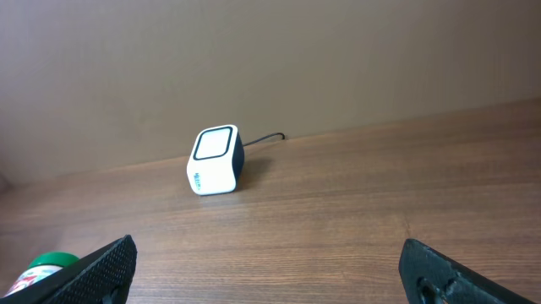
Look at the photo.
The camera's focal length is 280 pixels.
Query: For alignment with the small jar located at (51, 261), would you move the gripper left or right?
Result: left
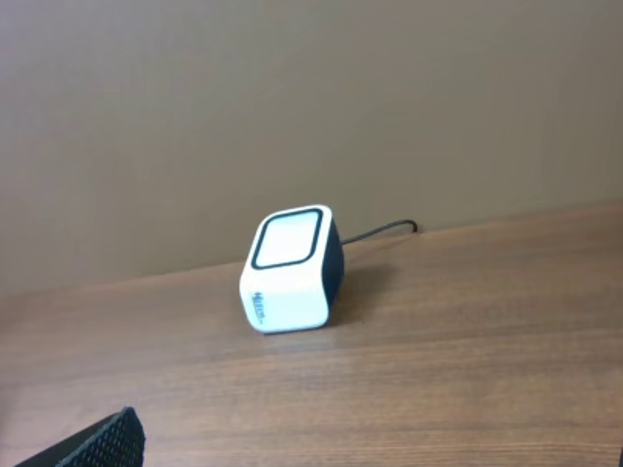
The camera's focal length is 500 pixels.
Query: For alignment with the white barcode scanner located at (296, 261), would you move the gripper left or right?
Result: left
